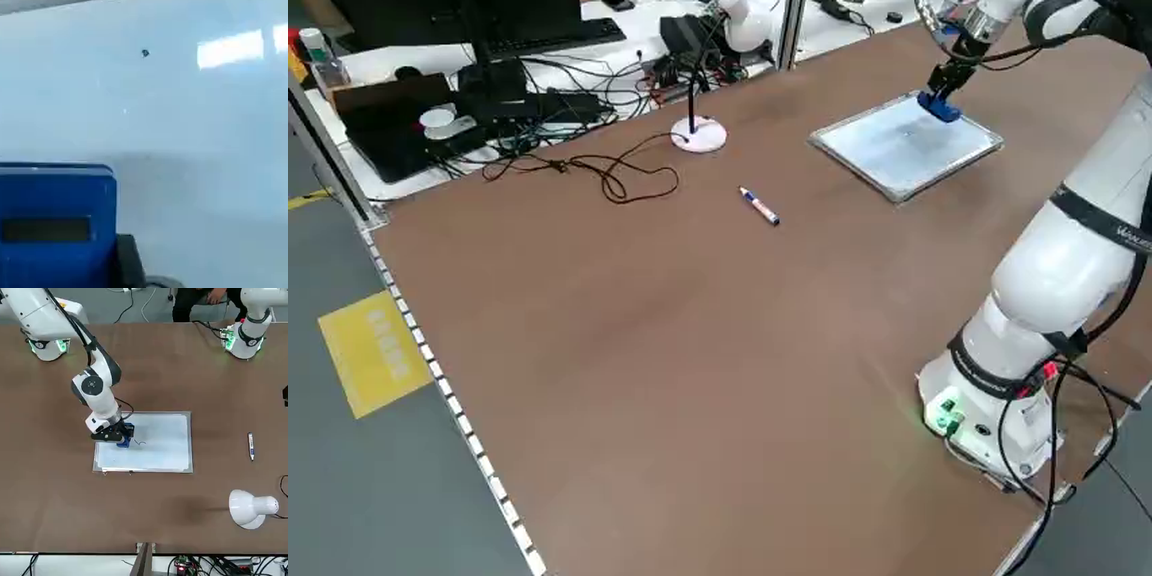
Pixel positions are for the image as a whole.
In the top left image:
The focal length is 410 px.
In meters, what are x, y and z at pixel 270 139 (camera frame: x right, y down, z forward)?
(0.062, -0.003, 0.221)

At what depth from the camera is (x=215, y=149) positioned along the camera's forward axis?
0.22 metres

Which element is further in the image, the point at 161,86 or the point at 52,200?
the point at 161,86

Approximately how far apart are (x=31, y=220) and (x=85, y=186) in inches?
0.86

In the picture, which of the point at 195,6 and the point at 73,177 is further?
the point at 195,6

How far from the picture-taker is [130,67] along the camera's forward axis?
21.8 cm

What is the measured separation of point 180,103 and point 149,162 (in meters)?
0.04

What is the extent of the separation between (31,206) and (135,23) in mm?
120

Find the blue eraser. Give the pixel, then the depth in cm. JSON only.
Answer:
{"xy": [43, 252], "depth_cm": 13.9}

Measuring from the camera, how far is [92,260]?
14.2cm

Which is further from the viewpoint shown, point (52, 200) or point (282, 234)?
point (282, 234)

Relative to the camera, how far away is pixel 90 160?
0.22 m

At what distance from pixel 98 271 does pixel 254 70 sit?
0.13 meters

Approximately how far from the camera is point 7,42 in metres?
0.22

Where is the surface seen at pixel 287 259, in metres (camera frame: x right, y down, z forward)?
(0.070, 0.057, 0.226)

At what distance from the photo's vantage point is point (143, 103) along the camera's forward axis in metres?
0.22

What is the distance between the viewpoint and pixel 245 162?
222 mm

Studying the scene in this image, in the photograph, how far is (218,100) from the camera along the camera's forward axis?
0.719 ft
